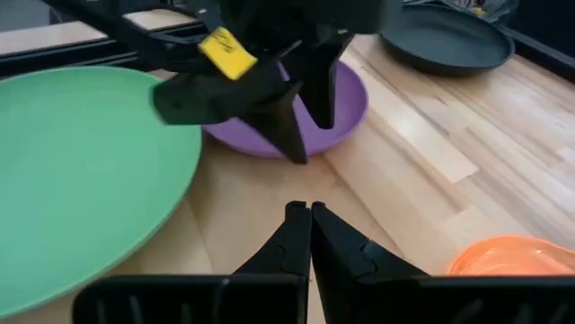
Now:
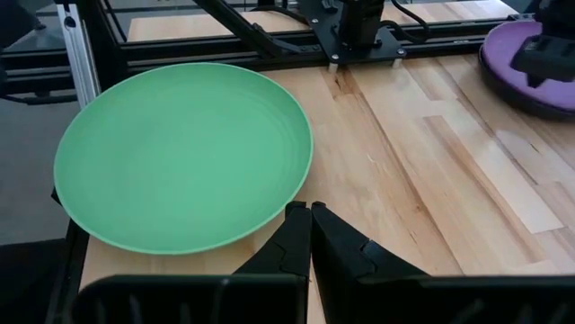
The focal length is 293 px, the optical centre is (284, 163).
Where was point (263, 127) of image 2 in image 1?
[148, 129]
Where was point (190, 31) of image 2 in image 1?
[57, 41]
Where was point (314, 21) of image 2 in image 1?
[202, 11]
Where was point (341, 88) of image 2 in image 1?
hidden
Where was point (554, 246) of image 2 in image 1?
[475, 190]
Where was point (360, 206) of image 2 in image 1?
[272, 195]
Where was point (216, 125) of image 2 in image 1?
[88, 138]
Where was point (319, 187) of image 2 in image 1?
[223, 184]
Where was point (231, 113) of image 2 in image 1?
[107, 121]
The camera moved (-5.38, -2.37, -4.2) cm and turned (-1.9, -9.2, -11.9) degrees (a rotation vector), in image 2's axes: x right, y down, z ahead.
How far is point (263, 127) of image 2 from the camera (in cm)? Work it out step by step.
In image 1: (148, 129)
Lens distortion: small
With the camera's turn undone = (148, 129) rotated by (1.9, 9.2, 11.9) degrees = (211, 100)
Parallax in x = 211 − 263 = -52 px
Pixels from centre = 211 − 284 = -73 px
Depth = (focal length × move right − pixels from centre × move ahead) ÷ parallax = (293 × (-5.38) − (-73) × (-4.2)) ÷ (-52) = (-1576.34 − 306.6) ÷ (-52) = -1882.94 ÷ (-52) = 36.2 cm
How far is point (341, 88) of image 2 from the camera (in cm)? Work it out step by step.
In image 1: hidden, so can't triangulate
Estimated depth ≈ 43.1 cm
